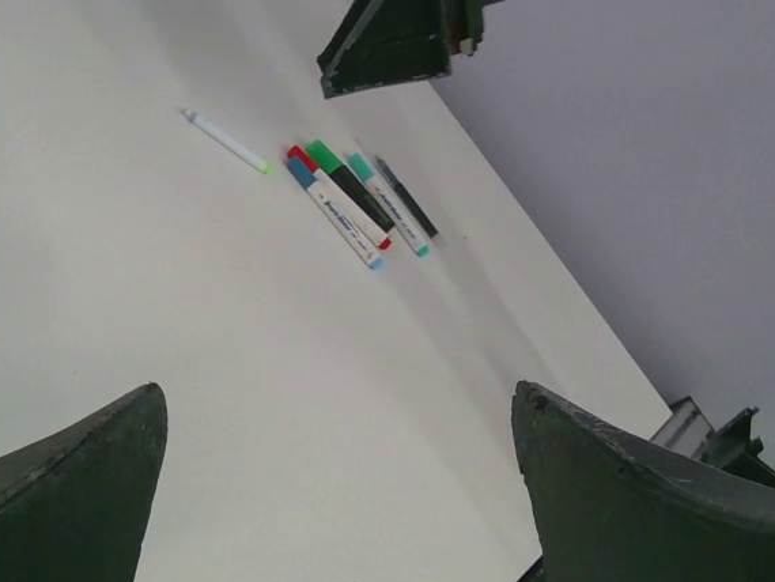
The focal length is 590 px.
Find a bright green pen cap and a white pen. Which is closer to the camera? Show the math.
Bright green pen cap: at (320, 152), depth ~ 52.9 cm
White pen: at (200, 121), depth ~ 47.1 cm
Compare the depths: 47.1 < 52.9
Closer: white pen
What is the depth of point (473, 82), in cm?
82.1
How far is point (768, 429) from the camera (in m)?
0.393
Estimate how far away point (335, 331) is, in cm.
43.1
